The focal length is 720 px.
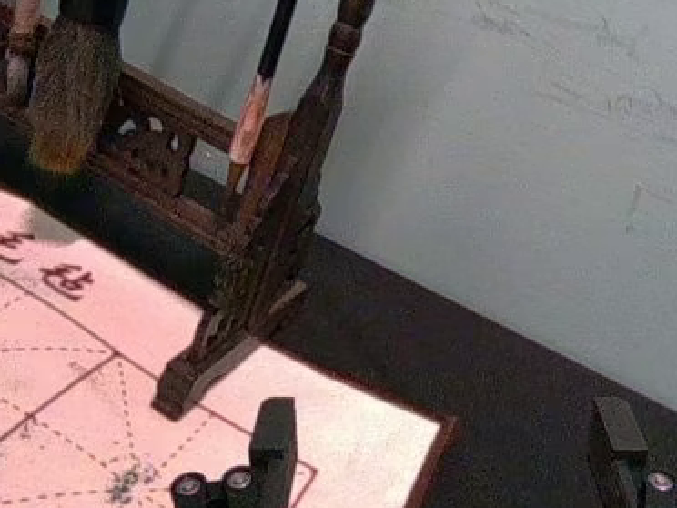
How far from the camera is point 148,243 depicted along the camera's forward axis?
0.393m

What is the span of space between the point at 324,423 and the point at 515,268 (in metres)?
0.161

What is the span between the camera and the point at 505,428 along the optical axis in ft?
1.165

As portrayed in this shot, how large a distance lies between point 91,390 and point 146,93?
0.125 m

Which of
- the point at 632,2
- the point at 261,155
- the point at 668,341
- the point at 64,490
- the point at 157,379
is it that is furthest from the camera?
the point at 668,341

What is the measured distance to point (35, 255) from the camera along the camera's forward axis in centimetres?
35.9

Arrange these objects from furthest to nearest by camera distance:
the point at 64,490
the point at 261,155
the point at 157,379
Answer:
the point at 157,379, the point at 261,155, the point at 64,490

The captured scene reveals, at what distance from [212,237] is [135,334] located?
0.058 metres

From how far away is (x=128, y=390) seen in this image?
1.023 feet

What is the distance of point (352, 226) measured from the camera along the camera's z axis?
45.0cm

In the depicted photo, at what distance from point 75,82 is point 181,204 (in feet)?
0.223

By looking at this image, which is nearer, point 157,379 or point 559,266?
point 157,379

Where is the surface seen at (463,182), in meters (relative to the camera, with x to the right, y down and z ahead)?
(0.073, -0.042, 0.414)

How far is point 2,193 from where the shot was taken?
0.391 meters

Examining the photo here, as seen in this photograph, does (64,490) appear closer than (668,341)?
Yes

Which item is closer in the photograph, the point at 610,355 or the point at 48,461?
the point at 48,461

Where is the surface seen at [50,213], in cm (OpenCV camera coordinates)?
(-15.0, -2.2, 38.9)

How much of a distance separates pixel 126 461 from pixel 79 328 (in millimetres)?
73

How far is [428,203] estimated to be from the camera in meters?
0.426

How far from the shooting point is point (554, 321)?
1.398 ft

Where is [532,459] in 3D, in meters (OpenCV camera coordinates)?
(0.093, 0.098, 0.342)

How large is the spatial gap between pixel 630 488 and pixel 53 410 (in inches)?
8.87

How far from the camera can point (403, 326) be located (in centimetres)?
40.1
